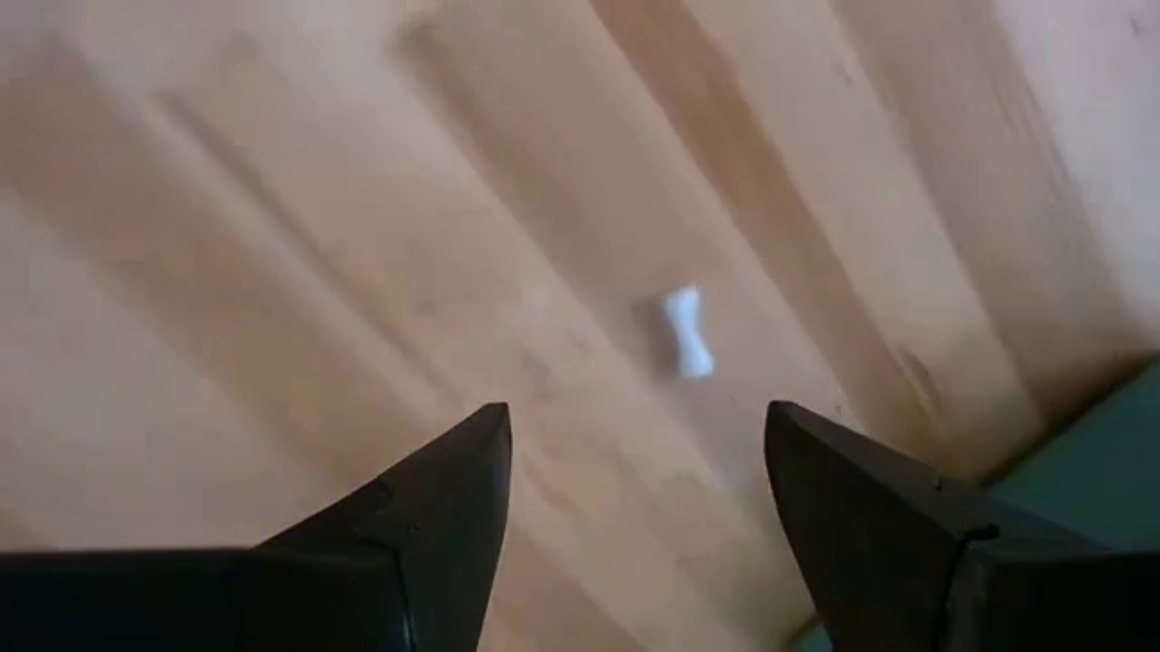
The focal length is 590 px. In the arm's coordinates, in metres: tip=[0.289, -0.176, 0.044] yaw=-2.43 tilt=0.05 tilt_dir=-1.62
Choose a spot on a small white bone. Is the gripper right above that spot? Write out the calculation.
Small white bone: pixel (682, 301)
Where the gripper would land: (624, 335)
Offset right in the image ~ 0.015 m
Offset up in the image ~ 0.010 m
Image right, in the arm's axes = (cos(yaw), sin(yaw)) = (cos(-2.43), sin(-2.43)) = (-0.757, -0.653)
Image up, in the arm's axes = (-sin(yaw), cos(yaw)) = (0.653, -0.757)
Move = offset right * image right + offset up * image up = 0.015 * (-0.757, -0.653) + 0.010 * (0.653, -0.757) = (-0.005, -0.017) m
Target = tip + move = (0.289, -0.176) + (-0.005, -0.017) = (0.284, -0.193) m
Length of the move = sqrt((-0.005)**2 + (-0.017)**2) = 0.018 m
Lined up (within 0.02 m)? 0.018 < 0.02, so yes
